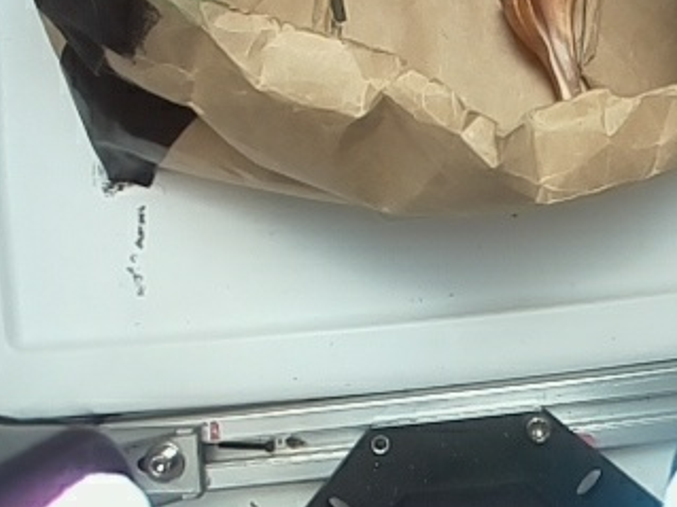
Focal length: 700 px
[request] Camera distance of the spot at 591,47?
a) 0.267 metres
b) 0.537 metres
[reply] a
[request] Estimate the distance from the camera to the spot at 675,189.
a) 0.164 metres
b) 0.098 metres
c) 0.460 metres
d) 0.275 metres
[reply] d
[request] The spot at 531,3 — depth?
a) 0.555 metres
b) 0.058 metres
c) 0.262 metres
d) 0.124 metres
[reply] c
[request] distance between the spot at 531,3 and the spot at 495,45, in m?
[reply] 0.022 metres
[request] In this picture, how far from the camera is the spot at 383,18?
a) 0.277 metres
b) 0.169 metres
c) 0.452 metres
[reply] a
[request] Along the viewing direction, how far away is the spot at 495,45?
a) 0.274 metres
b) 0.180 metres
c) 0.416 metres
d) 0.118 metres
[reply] a
